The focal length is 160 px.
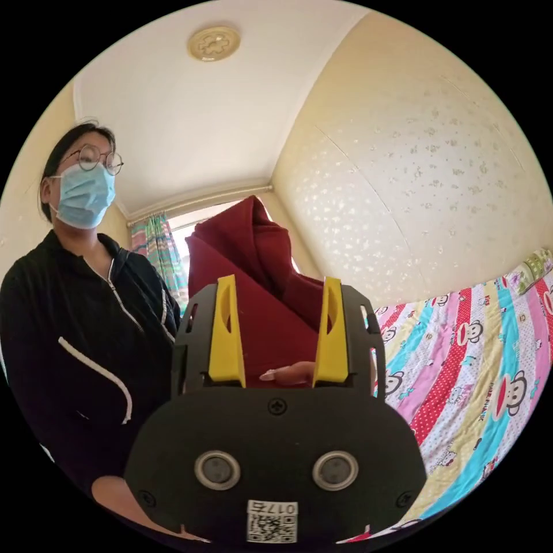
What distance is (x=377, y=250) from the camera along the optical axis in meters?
1.358

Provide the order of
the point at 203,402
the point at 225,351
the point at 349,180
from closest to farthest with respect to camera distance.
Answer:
the point at 203,402 < the point at 225,351 < the point at 349,180

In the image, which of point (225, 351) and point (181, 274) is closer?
point (225, 351)

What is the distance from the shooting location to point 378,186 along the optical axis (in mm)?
1082

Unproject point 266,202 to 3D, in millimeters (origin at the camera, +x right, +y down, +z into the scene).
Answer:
(-165, -1226, 2311)

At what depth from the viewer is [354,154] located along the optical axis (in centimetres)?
109.9

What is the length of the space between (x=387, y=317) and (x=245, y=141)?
2480 mm

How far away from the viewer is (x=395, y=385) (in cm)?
55.0

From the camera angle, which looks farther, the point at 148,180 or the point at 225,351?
the point at 148,180

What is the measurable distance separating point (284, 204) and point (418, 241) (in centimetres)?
192.5

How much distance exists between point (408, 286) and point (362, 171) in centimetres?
111.9

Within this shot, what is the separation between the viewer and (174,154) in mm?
1250

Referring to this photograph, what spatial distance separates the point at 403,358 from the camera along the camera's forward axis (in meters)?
0.682

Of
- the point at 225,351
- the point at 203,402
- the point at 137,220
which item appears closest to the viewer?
the point at 203,402

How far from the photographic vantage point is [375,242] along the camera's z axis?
1.342m

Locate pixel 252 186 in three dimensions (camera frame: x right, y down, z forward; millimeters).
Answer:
(-399, -1517, 2283)

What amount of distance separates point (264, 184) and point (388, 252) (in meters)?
2.100

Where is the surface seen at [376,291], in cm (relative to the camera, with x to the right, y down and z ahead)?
(105.8, 9.8, 152.7)

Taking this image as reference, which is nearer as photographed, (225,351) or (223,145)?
(225,351)

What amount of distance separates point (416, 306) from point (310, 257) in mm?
1532

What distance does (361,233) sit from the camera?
1.449 m

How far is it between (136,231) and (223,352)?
8.494 ft

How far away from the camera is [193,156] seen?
1417 mm
